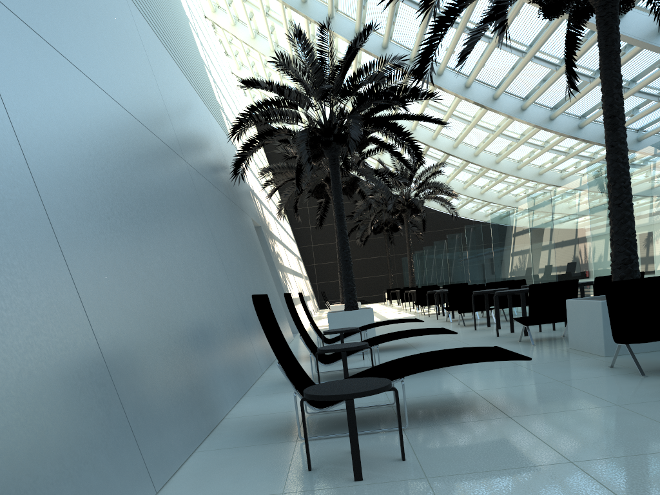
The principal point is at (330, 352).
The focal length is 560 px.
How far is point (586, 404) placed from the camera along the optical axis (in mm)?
4414

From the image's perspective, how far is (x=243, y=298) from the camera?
9.01 m

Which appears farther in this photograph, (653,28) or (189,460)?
(653,28)

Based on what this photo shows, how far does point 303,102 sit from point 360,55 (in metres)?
10.2

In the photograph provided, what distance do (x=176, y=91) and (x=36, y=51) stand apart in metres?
6.03

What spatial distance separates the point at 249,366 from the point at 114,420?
14.3ft

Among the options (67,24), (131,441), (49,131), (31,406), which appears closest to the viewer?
(31,406)

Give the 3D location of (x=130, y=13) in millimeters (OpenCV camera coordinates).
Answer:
(-2777, -4717, 7822)

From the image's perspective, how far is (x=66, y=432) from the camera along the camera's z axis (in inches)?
106

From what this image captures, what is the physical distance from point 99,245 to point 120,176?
127cm

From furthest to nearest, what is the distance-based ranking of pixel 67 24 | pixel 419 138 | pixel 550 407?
pixel 419 138 > pixel 67 24 > pixel 550 407

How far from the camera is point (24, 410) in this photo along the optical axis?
7.98ft

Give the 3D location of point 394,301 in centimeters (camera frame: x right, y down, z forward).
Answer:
(386, -299, 3349)

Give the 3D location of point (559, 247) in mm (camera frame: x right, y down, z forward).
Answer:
(4762, -2167, 11679)

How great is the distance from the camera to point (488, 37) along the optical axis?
48.6ft

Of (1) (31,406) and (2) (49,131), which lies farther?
(2) (49,131)

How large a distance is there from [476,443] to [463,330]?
8.13 metres

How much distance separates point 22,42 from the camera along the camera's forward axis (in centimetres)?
377

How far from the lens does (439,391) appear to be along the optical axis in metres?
5.59

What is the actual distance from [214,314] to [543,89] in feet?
45.6

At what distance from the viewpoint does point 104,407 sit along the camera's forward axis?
125 inches

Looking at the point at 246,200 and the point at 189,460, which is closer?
the point at 189,460

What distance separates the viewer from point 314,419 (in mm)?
5013
